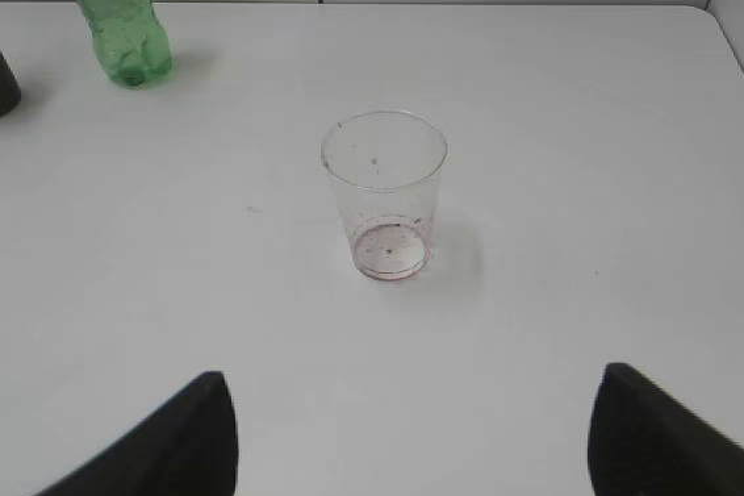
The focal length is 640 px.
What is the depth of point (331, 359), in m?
0.389
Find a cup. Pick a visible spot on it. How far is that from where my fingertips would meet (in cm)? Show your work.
Where the fingertips would meet: pixel (417, 423), depth: about 12.1 cm
Cup: pixel (384, 157), depth: about 41.7 cm
Forward = object depth - fingertip depth = 41.7 - 12.1 = 29.6 cm
Right of the fingertips: about -2.4 cm
Down from the fingertips: about -11.0 cm
Distance = sqrt(forward^2 + right^2 + down^2) = sqrt(29.6^2 + (-2.4)^2 + (-11.0)^2) = 31.7 cm
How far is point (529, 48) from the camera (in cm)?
59.3
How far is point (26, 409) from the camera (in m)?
0.370
